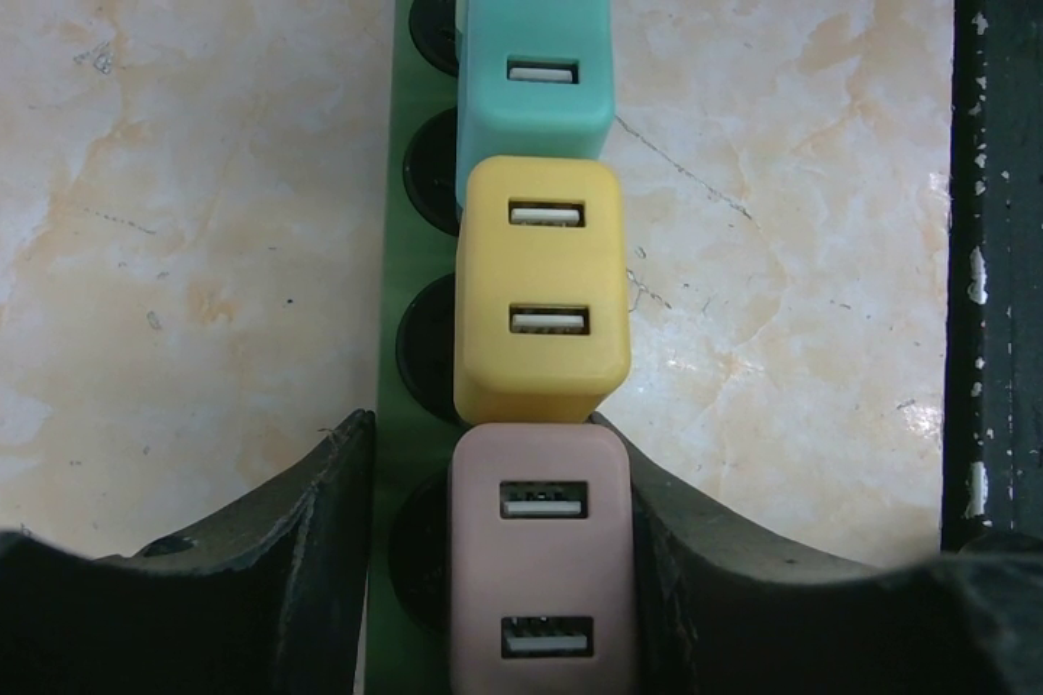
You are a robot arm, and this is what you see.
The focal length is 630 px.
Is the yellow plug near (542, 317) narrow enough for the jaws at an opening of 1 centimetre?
No.

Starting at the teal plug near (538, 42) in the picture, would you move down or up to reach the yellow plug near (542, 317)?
Down.

